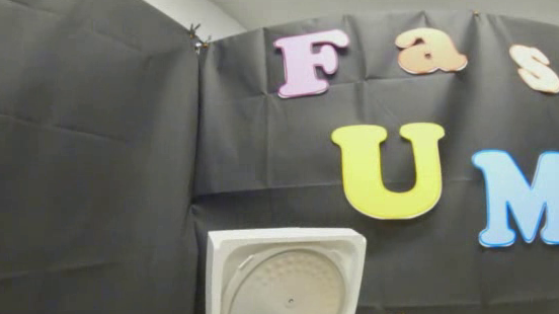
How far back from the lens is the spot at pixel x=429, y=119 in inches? 38.8 inches
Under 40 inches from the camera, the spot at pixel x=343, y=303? Yep
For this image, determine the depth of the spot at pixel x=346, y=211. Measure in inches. 38.5 inches
